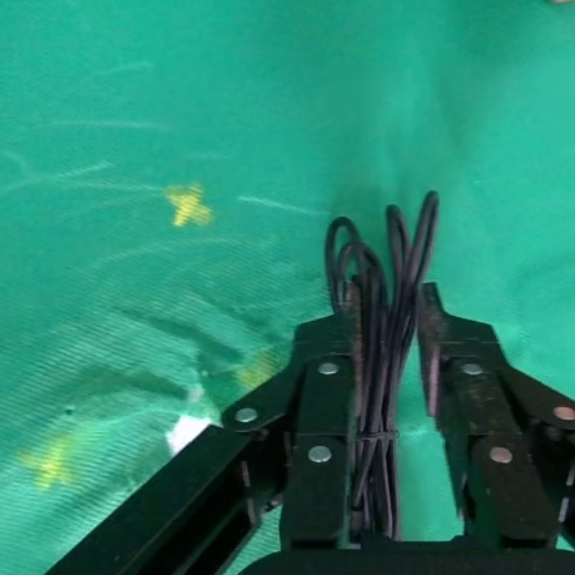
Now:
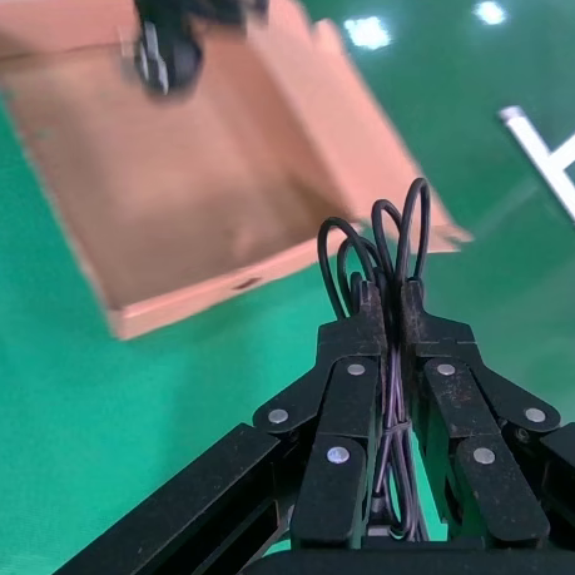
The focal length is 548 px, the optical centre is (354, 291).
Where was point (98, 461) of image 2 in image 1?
[491, 175]
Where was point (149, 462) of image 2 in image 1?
[559, 195]
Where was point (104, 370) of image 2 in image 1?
[500, 38]
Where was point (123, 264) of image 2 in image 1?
out of view
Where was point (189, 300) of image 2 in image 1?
out of view
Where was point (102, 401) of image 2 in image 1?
[497, 85]
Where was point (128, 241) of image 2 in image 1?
out of view
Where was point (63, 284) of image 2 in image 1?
out of view
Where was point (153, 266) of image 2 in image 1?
out of view
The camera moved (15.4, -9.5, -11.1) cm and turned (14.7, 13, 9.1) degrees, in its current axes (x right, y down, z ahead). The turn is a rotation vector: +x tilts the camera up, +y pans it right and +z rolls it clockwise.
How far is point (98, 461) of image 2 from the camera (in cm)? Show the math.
Same point in image 1: (491, 175)
Lens distortion: small
With the camera's turn undone = (491, 175) rotated by (-14.7, -13, -9.1) degrees = (354, 309)
Disparity in x = 354 − 98 = 256 px
Pixels from centre = 354 − 354 = 0 px
Depth = (focal length × move right − pixels from centre × move ahead) / disparity = (548 × 15.4 − 0 × (-11.1)) / 256 = (8439.2 − 0) / 256 = 8439.2 / 256 = 33.0 cm
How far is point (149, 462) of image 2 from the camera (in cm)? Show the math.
Same point in image 1: (559, 195)
Lens distortion: small
With the camera's turn undone = (559, 195) rotated by (-14.7, -13, -9.1) degrees = (418, 318)
Disparity in x = 418 − 149 = 269 px
Pixels from centre = 418 − 354 = 64 px
Depth = (focal length × move right − pixels from centre × move ahead) / disparity = (548 × 15.4 − 64 × (-11.1)) / 269 = (8439.2 − (-710.4)) / 269 = 9149.6 / 269 = 34.0 cm
